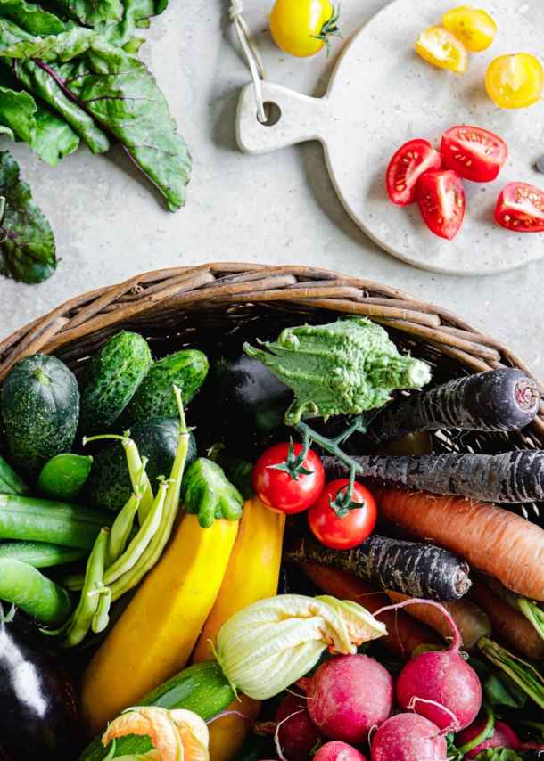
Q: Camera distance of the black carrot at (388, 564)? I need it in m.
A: about 0.538 meters
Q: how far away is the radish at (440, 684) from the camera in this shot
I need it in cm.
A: about 49.9 centimeters
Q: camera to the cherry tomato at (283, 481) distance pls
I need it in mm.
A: about 512 millimeters
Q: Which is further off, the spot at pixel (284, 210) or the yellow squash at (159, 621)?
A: the spot at pixel (284, 210)
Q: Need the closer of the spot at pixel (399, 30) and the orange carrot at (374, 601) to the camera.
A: the orange carrot at (374, 601)
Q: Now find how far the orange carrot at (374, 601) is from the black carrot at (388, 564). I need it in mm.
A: about 45 millimeters
